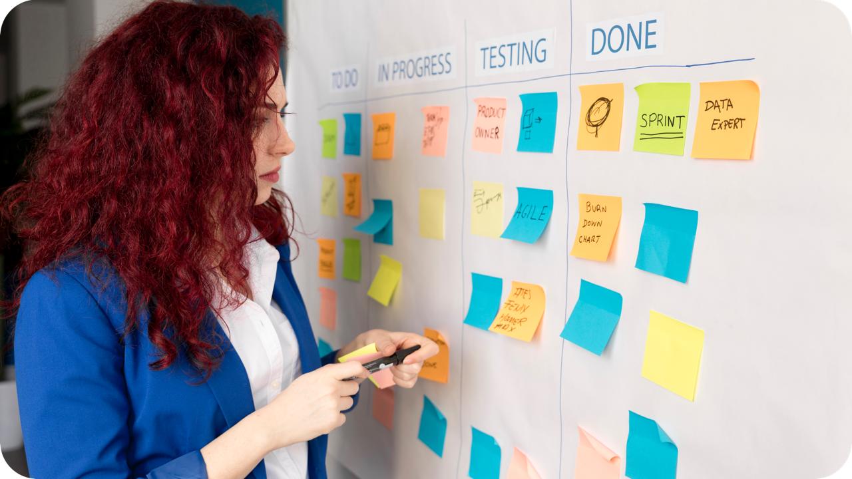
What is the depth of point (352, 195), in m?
1.421
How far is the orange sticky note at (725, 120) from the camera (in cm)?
67.5
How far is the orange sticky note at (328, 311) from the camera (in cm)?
155.8
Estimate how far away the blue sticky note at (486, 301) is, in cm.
106.7
